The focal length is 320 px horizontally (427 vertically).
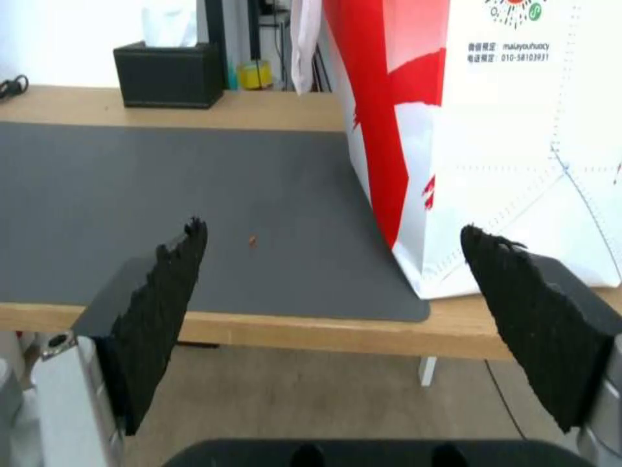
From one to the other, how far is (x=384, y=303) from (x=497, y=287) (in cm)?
21.2

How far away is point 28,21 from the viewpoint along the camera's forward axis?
0.831 metres

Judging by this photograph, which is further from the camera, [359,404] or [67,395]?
[359,404]

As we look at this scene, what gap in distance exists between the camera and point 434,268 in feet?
0.958

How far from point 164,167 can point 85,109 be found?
0.360 meters

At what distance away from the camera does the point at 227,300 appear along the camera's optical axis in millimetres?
322

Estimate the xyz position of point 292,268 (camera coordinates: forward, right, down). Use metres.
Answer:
(0.355, -0.020, 0.029)

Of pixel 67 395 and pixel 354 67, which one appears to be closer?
pixel 67 395

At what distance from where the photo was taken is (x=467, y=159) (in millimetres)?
257

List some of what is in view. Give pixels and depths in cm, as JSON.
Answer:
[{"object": "bag", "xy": [506, 144], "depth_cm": 25.3}, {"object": "tiny reddish crumb", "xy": [251, 240], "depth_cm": 38.5}]

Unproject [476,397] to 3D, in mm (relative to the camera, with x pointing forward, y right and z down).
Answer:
(1230, 658, 484)

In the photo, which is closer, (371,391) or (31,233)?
(31,233)

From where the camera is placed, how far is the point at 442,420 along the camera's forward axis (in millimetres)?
1171

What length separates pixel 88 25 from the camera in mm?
824

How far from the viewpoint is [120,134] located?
0.612 metres

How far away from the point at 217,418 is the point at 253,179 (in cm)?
93.8

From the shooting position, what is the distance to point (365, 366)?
1.344 meters

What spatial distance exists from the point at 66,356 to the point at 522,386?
1.563 metres
